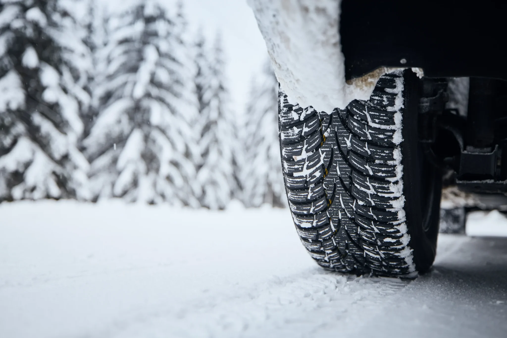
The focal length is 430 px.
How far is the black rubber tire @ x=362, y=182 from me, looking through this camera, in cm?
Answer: 78.0 cm
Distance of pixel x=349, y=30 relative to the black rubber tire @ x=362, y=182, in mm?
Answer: 269 mm
